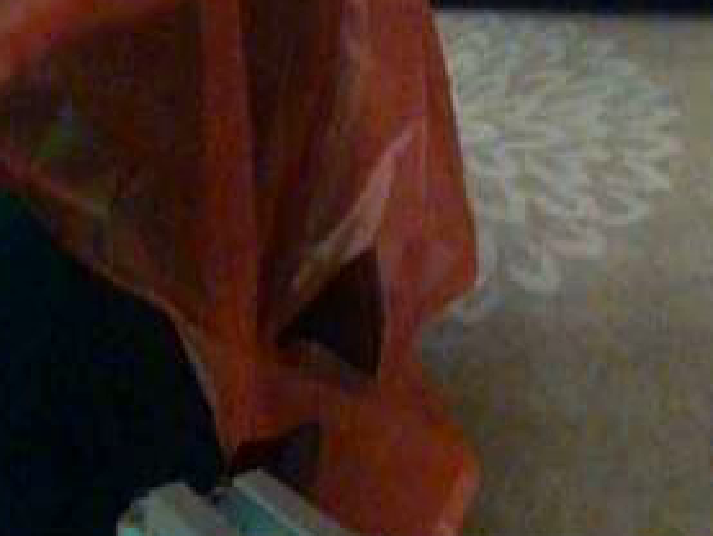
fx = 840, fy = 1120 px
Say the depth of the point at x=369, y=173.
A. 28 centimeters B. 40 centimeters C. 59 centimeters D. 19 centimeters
A
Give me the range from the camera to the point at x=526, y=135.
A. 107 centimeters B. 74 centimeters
B
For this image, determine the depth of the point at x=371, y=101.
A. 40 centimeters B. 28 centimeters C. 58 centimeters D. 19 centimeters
B
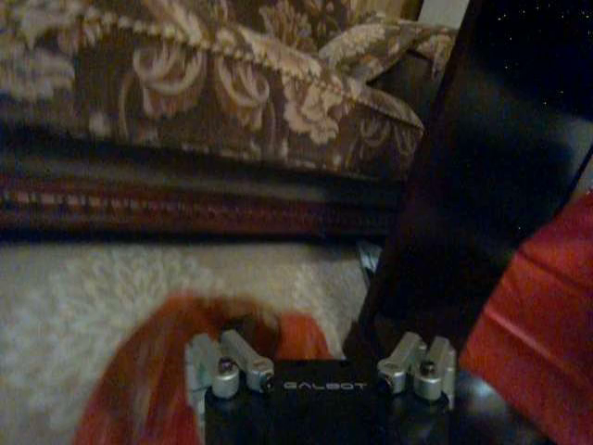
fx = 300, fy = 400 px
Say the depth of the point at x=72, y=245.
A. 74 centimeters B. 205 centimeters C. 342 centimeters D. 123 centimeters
A
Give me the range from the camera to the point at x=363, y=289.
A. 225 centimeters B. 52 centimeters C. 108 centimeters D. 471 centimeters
C
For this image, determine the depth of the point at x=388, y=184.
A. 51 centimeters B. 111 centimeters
B
